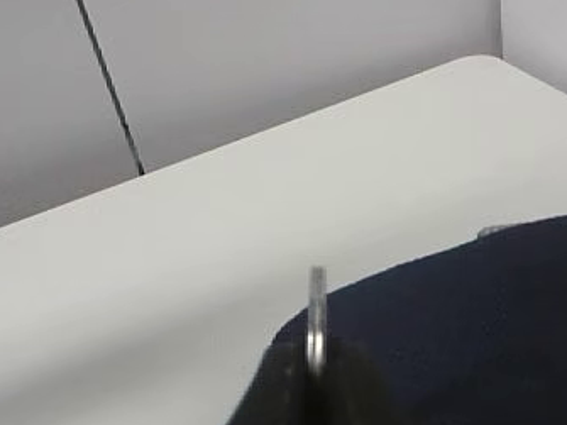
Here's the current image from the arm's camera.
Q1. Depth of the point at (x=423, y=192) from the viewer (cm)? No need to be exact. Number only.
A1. 66

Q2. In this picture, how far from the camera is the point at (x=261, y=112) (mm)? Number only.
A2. 848

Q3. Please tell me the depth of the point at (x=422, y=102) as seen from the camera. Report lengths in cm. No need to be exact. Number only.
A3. 79

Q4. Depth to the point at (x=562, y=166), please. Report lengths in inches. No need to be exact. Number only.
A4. 25

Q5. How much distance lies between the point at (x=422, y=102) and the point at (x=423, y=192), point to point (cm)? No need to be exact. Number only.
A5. 17

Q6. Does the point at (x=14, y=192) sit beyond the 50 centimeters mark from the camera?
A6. yes

